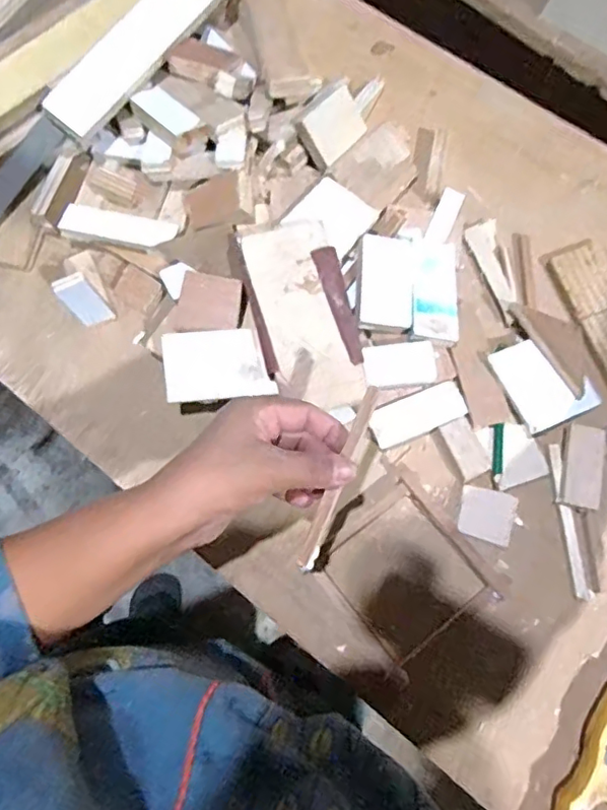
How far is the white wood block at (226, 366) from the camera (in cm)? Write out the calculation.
Edges: (165, 391), (276, 383)
True size ≈ 9.0 cm
Apparent size = √((276 − 165)² + (391 − 383)²) = 111 px
Focal length ≈ 580 px
Depth = focal length × true size / apparent size = 580 × 9.0 / 111 = 47.0 cm
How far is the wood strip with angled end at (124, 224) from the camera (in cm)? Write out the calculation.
Edges: (60, 218), (173, 239)
True size ≈ 10.1 cm
Apparent size = √((173 − 60)² + (239 − 218)²) = 115 px
Depth = focal length × true size / apparent size = 580 × 10.1 / 115 = 50.9 cm
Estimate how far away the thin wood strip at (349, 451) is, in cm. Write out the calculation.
Edges: (373, 387), (302, 571)
True size ≈ 12.7 cm
Apparent size = √((373 − 302)² + (571 − 387)²) = 197 px
Depth = focal length × true size / apparent size = 580 × 12.7 / 197 = 37.4 cm
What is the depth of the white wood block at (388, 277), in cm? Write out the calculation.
Edges: (387, 237), (383, 331)
True size ≈ 7.9 cm
Apparent size = √((387 − 383)² + (331 − 237)²) = 94 px
Depth = focal length × true size / apparent size = 580 × 7.9 / 94 = 48.7 cm
